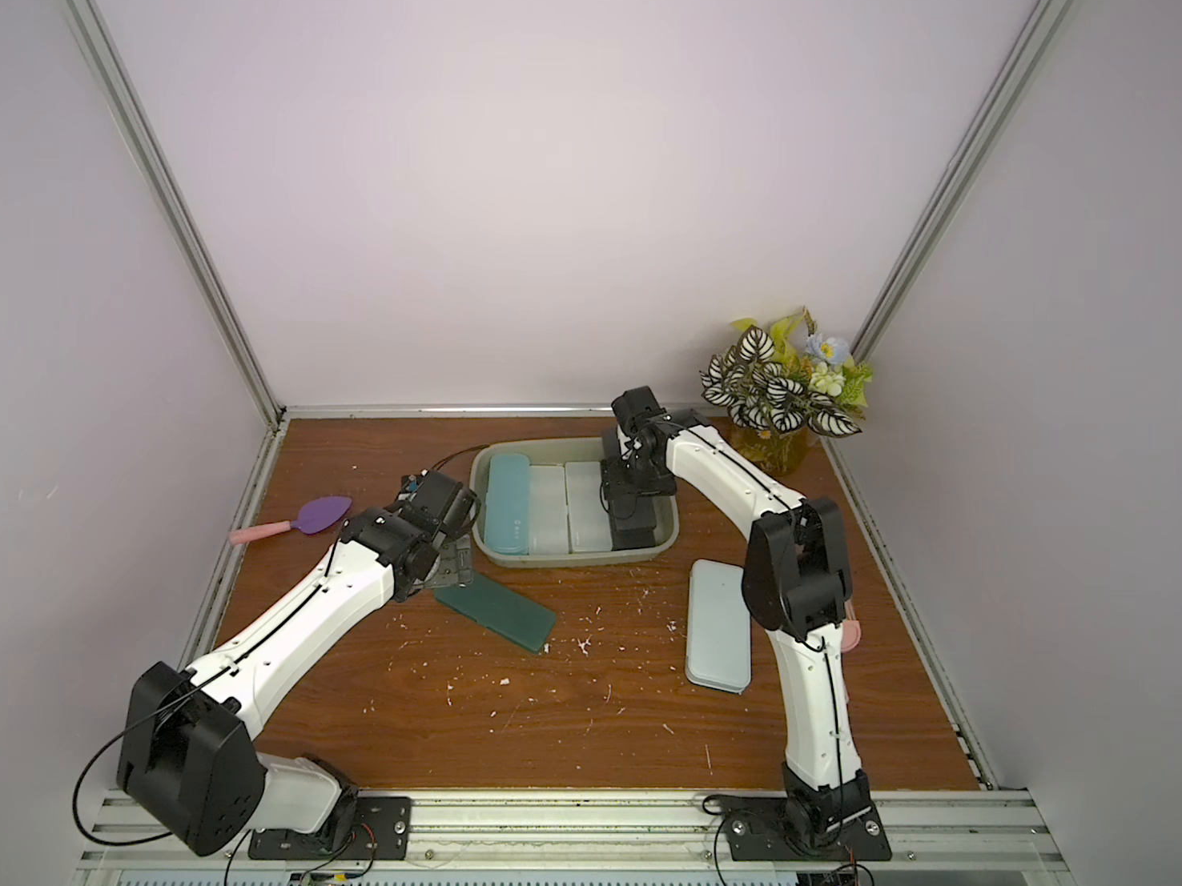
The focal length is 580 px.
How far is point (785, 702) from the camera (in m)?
0.671
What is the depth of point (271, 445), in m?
1.251
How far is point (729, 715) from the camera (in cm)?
84.6
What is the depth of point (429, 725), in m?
0.837
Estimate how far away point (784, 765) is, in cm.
68.7
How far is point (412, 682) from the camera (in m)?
0.880
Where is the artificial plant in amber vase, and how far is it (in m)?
(780, 385), 0.889 m
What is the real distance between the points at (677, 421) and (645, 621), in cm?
36.2
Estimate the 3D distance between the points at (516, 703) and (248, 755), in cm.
49.6
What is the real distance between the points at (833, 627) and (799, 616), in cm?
5.2
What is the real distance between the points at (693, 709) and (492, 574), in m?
0.372
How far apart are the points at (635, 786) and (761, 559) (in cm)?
41.0
